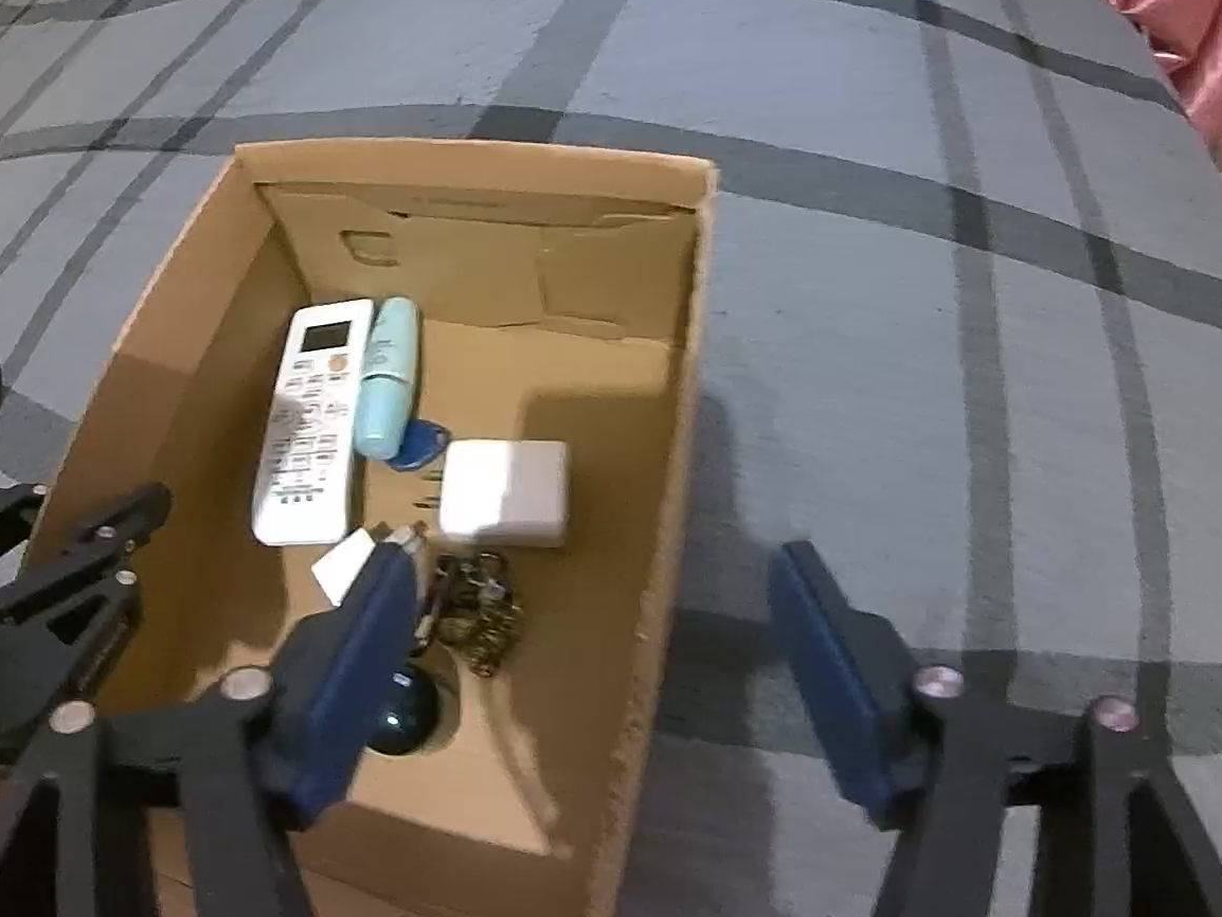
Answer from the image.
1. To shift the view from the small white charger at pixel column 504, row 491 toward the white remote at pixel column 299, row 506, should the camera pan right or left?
left
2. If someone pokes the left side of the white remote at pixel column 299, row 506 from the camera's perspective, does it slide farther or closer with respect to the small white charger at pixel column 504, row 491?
closer
